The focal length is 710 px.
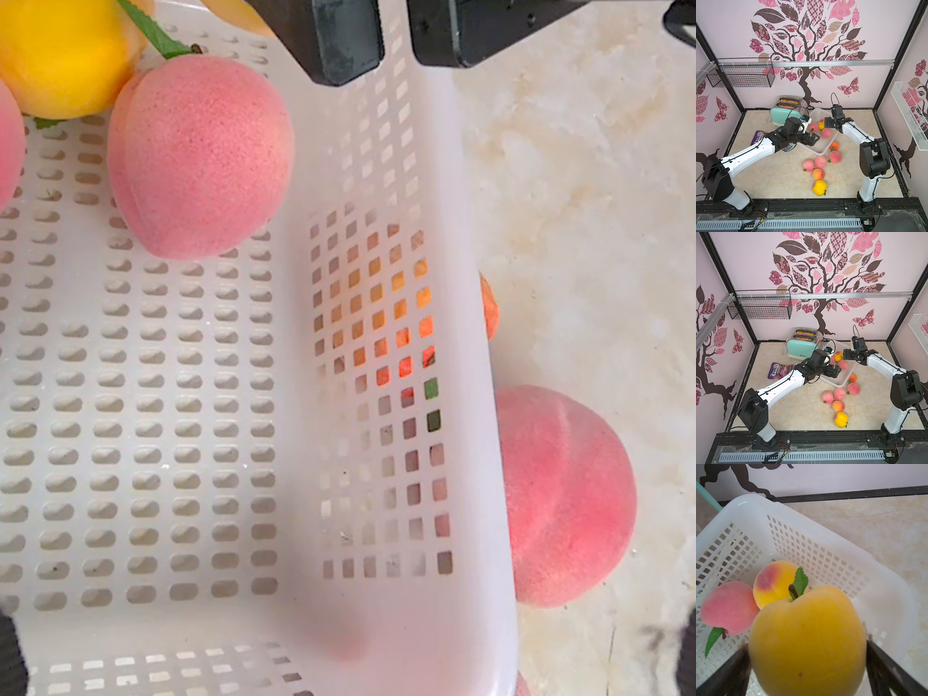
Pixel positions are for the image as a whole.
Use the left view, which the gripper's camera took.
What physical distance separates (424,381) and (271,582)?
107 millimetres

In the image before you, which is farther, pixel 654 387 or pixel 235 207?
pixel 654 387

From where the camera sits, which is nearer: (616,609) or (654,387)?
(616,609)

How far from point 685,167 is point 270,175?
12.60 inches

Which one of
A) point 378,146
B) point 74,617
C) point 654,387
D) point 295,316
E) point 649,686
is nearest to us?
point 74,617

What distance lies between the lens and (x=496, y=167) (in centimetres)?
40.4

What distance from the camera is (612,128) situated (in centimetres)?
44.8

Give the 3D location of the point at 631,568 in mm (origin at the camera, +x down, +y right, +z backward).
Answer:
(99, 140, -369)

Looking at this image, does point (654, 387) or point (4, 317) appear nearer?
point (4, 317)

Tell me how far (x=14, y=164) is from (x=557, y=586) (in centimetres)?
25.5

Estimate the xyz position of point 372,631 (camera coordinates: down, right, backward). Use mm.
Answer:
(89, 9, -259)

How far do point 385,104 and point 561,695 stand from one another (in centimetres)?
25.6

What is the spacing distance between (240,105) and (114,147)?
53mm

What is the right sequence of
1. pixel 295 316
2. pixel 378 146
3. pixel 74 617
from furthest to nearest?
pixel 295 316 → pixel 378 146 → pixel 74 617

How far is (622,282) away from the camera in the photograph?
0.417 metres

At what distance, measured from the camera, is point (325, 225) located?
319mm

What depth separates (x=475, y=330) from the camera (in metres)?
0.246

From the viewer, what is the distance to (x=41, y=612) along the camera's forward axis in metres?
0.265

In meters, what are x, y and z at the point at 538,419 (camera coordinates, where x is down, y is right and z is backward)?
(0.024, 0.076, -0.289)

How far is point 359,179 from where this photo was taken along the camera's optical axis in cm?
29.8

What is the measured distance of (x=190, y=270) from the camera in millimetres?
319

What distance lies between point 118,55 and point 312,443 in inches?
6.73

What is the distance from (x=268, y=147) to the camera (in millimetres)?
273
